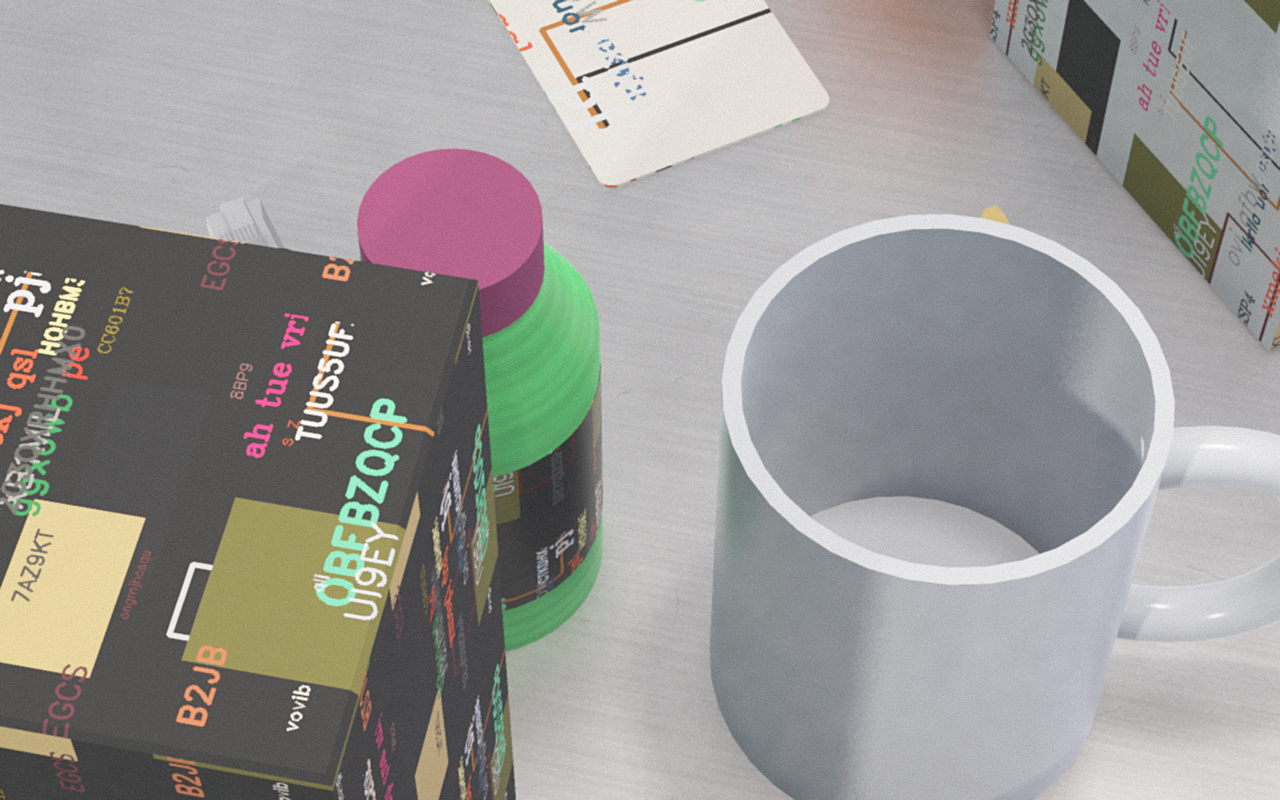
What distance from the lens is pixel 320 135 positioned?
0.60m

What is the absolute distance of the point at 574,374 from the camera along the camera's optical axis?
1.553ft

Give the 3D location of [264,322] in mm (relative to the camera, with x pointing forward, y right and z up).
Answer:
(310, -41, 9)

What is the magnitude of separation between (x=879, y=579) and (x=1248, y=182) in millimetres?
151

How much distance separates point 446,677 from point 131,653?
5.9 cm

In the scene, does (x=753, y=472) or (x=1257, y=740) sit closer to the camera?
(x=753, y=472)

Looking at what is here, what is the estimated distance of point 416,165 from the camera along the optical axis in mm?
463

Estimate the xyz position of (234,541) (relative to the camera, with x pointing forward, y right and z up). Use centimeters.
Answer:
(29.4, -4.2, -1.5)

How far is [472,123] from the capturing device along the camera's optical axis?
59.8cm

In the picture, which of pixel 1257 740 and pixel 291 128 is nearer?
pixel 1257 740

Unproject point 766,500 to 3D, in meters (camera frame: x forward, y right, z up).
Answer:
(0.442, 0.020, -0.016)

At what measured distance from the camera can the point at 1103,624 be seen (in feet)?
1.53

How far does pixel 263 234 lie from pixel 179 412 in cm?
26.9

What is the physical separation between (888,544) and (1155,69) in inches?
4.30

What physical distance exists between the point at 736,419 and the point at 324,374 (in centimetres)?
15.2

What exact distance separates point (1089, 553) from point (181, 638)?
18.9cm

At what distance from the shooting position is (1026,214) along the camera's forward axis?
0.58 m

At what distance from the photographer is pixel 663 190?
23.14 inches

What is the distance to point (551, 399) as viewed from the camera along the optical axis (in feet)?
1.54

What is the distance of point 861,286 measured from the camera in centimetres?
48.2

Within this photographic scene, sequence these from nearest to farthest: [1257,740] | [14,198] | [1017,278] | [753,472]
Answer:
[753,472] < [1017,278] < [1257,740] < [14,198]

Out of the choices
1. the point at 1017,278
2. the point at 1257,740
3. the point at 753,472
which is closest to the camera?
the point at 753,472

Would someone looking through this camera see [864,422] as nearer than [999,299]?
No
